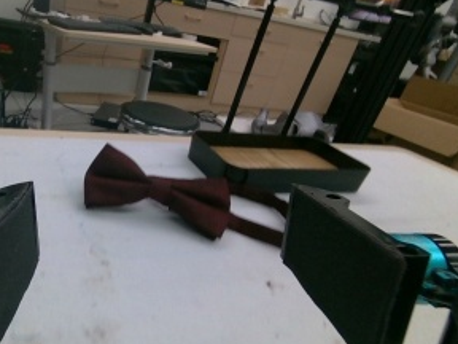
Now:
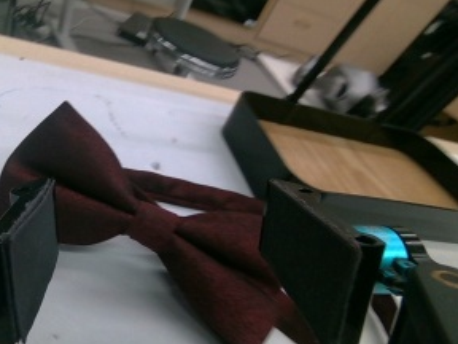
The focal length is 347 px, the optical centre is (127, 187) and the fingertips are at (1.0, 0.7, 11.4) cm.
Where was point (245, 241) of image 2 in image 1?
[206, 186]
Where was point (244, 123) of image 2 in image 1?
[199, 148]
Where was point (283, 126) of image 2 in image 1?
[226, 147]
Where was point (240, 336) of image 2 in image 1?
[213, 229]
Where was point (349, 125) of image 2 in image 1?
[267, 139]
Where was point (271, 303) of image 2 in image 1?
[225, 214]
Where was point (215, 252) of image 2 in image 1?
[192, 194]
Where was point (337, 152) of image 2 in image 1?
[262, 155]
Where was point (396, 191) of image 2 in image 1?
[294, 166]
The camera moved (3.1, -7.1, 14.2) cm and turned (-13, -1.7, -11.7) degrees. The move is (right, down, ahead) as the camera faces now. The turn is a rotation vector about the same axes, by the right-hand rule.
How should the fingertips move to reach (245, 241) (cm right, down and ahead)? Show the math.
Same point in image 1: (206, 186)
Lens distortion: small
Corrected for the turn = (206, 186) rotated by (13, 1.7, 11.7) degrees = (225, 124)
Parallax in y = 124 − 241 = -117 px
Pixels from centre = 124 − 187 = -63 px
Depth = (focal length × move down − pixels from centre × move ahead) / parallax = (347 × (-7.1) − (-63) × 14.2) / (-117) = (-2463.7 − (-894.6)) / (-117) = -1569.1 / (-117) = 13.4 cm
Right of the camera = (x − centre x) × depth / focal length = (245 − 127) × 13.4 / 347 = 4.6 cm
Down from the camera = (y − centre y) × depth / focal length = (241 − 187) × 13.4 / 347 = 2.1 cm
Offset = (right, down, depth) − fingertips = (4.6, 2.1, 13.4) − (1.0, 0.7, 11.4) = (3.6, 1.4, 2.0) cm
Between the fingers? no
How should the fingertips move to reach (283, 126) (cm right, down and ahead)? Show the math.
Same point in image 1: (226, 147)
Lens distortion: small
Corrected for the turn = (226, 147) rotated by (13, 1.7, 11.7) degrees = (257, 87)
Parallax in y = 87 − 126 = -39 px
Pixels from centre = 87 − 187 = -100 px
Depth = (focal length × move down − pixels from centre × move ahead) / parallax = (347 × (-7.1) − (-100) × 14.2) / (-39) = (-2463.7 − (-1420)) / (-39) = -1043.7 / (-39) = 26.8 cm
Right of the camera = (x − centre x) × depth / focal length = (283 − 127) × 26.8 / 347 = 12.0 cm
Down from the camera = (y − centre y) × depth / focal length = (126 − 187) × 26.8 / 347 = -4.7 cm
Offset = (right, down, depth) − fingertips = (12.0, -4.7, 26.8) − (1.0, 0.7, 11.4) = (11.0, -5.4, 15.4) cm
Between the fingers? no
